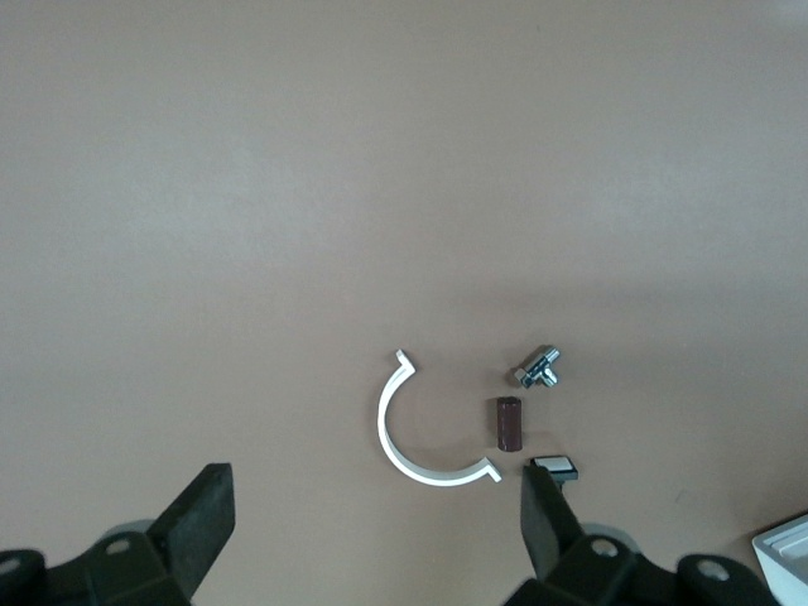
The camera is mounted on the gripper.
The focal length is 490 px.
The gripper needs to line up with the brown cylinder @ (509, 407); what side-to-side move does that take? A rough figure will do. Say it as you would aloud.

Right: thirteen centimetres.

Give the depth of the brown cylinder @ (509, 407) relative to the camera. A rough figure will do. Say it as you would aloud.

Fifty-eight centimetres.

